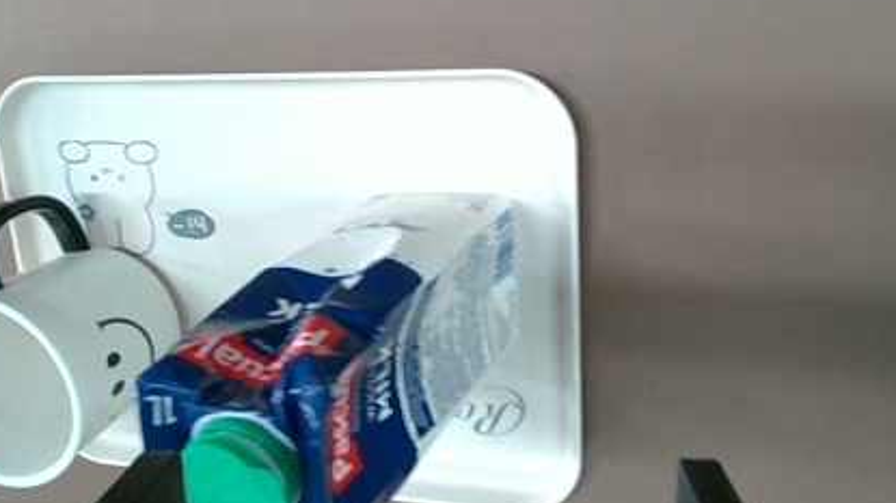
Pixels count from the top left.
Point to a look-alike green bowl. I'd need a view that shows the look-alike green bowl, and this one doesn't.
the milk at [348, 389] less than 100 mm from the end effector fingertips Yes.
